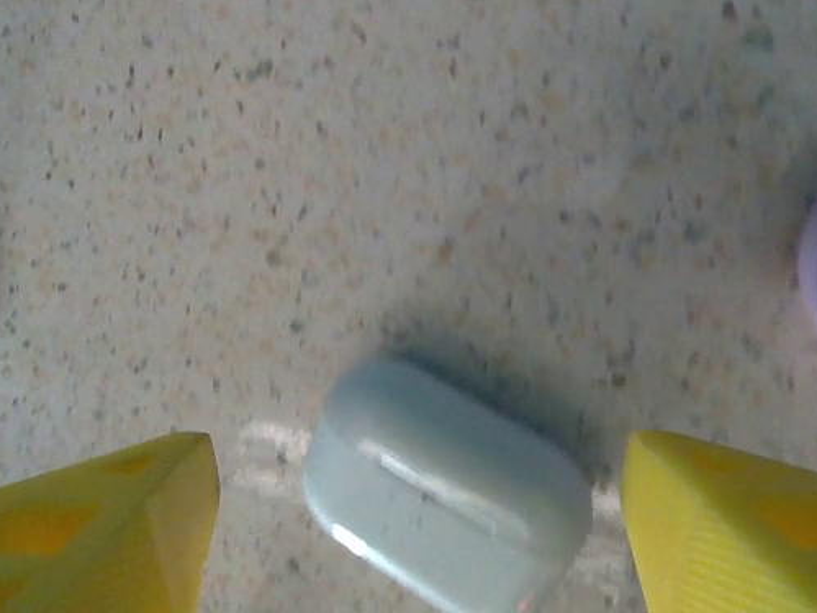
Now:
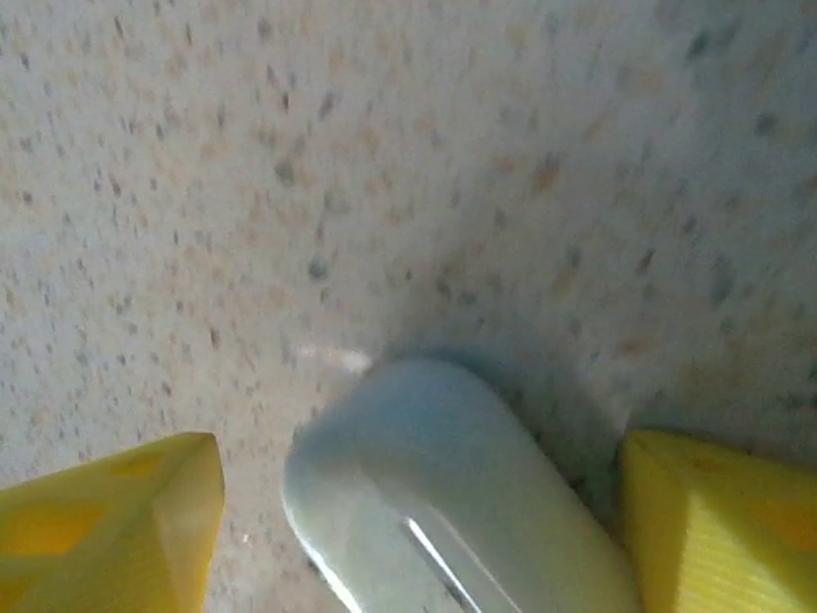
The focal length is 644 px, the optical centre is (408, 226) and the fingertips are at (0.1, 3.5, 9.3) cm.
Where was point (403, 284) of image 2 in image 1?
[357, 329]
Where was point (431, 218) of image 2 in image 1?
[375, 283]
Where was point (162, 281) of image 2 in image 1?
[175, 343]
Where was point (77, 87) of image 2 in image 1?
[113, 203]
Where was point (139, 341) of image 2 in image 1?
[152, 394]
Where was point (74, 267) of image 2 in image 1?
[99, 339]
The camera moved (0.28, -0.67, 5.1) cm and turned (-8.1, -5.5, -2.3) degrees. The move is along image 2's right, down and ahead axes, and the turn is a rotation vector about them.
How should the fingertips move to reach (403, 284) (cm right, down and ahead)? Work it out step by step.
In image 1: (357, 329)
Lens distortion: small
With the camera's turn undone = (357, 329) rotated by (8.1, 5.5, 2.3) degrees = (417, 236)
Disparity in y = 236 - 284 = -48 px
Pixels from centre = 236 - 226 = 10 px
Depth = (focal length × move down - pixels from centre × move ahead) / disparity = (644 × (-0.67) - 10 × 5.1) / (-48) = (-431.48 - 51) / (-48) = -482.48 / (-48) = 10.1 cm
Right of the camera = (x - centre x) × depth / focal length = (403 - 408) × 10.1 / 644 = -0.1 cm
Down from the camera = (y - centre y) × depth / focal length = (284 - 226) × 10.1 / 644 = 0.9 cm
From the fingertips = (right, down, depth) - fingertips = (-0.1, 0.9, 10.1) - (0.1, 3.5, 9.3) = (-0.2, -2.6, 0.8) cm
Between the fingers? no
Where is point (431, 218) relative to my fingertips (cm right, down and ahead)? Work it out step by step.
In image 1: (375, 283)
Lens distortion: small
With the camera's turn undone = (375, 283) rotated by (8.1, 5.5, 2.3) degrees = (437, 192)
Disparity in y = 192 - 218 = -26 px
Pixels from centre = 192 - 226 = -34 px
Depth = (focal length × move down - pixels from centre × move ahead) / disparity = (644 × (-0.67) - (-34) × 5.1) / (-26) = (-431.48 - (-173.4)) / (-26) = -258.08 / (-26) = 9.9 cm
Right of the camera = (x - centre x) × depth / focal length = (431 - 408) × 9.9 / 644 = 0.4 cm
Down from the camera = (y - centre y) × depth / focal length = (218 - 226) × 9.9 / 644 = -0.1 cm
From the fingertips = (right, down, depth) - fingertips = (0.4, -0.1, 9.9) - (0.1, 3.5, 9.3) = (0.3, -3.6, 0.6) cm
Between the fingers? no
